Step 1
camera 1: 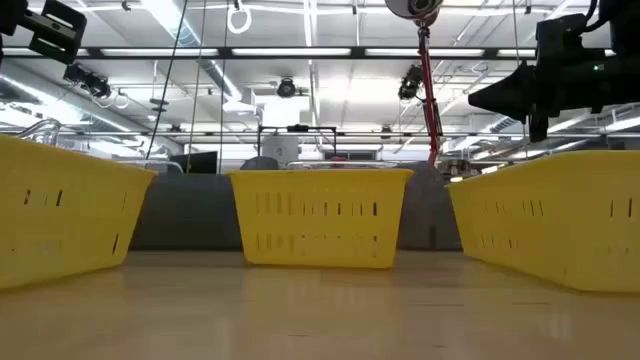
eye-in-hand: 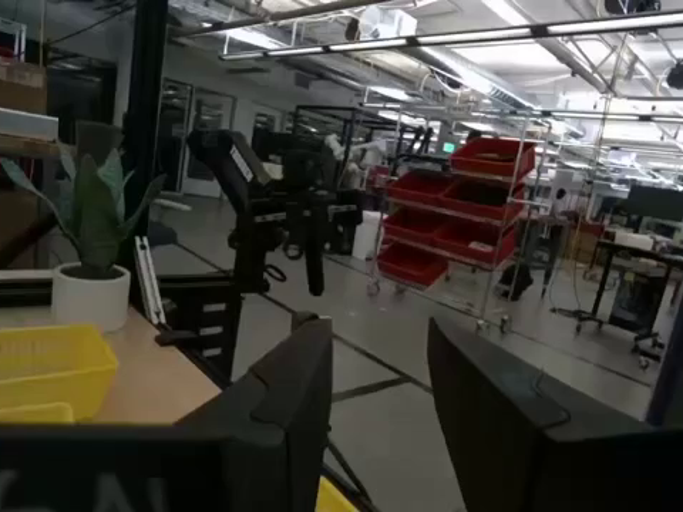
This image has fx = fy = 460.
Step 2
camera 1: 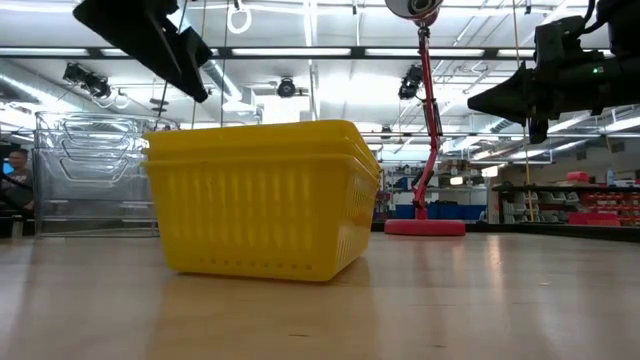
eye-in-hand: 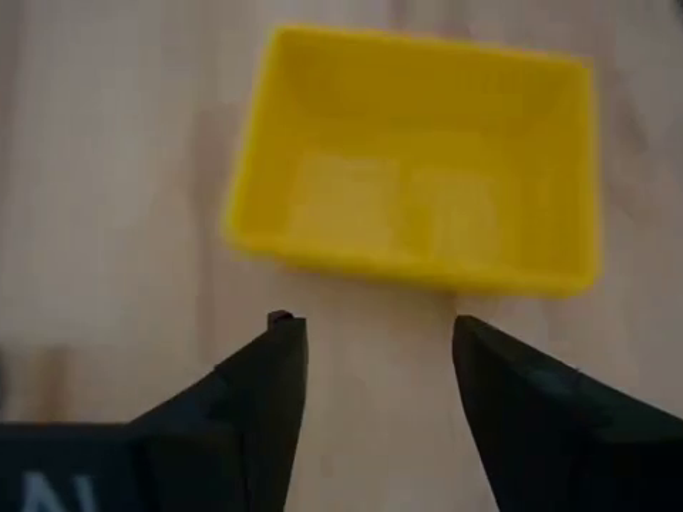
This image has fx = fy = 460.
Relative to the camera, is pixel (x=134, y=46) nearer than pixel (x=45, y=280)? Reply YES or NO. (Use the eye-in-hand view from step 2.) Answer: NO
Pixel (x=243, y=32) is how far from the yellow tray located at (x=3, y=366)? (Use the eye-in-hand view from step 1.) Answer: roughly 15.6 ft
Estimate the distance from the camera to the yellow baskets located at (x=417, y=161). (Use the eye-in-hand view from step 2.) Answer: roughly 0.9 ft
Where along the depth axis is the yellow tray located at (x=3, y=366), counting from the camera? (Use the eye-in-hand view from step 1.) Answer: roughly 1.5 ft
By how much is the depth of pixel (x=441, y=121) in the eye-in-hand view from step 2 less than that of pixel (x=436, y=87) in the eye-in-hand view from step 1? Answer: 14.8 ft
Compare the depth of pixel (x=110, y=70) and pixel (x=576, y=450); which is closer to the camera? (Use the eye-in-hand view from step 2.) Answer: pixel (x=576, y=450)
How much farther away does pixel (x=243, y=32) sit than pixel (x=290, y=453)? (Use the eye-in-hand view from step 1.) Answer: roughly 14.8 ft
